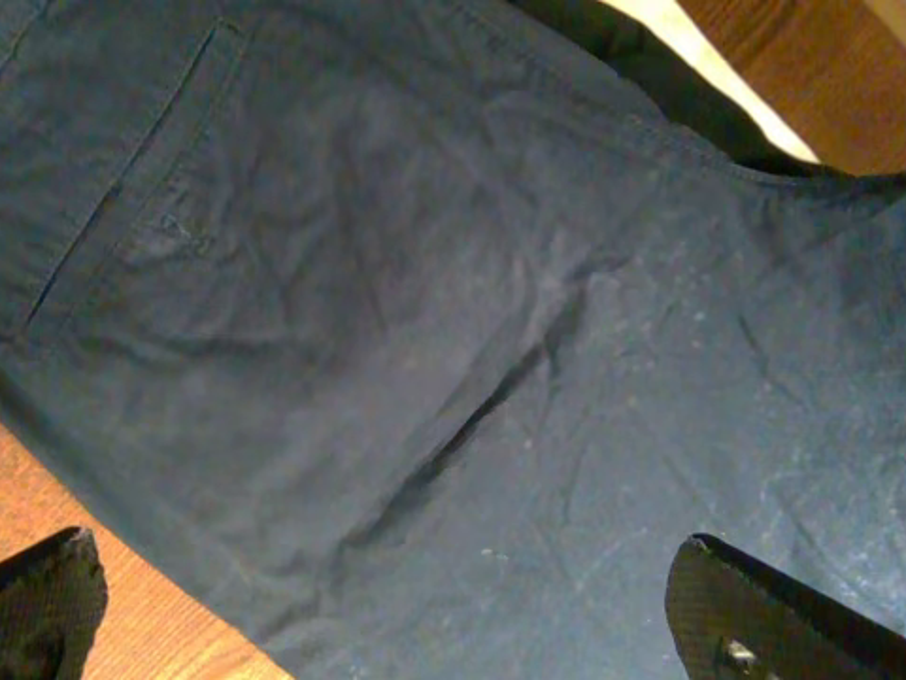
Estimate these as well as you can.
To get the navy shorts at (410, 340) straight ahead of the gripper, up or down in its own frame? down
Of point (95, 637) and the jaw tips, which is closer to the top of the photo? the jaw tips
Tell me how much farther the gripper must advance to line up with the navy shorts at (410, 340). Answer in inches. roughly 6.4 inches
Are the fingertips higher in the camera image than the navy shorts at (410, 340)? no
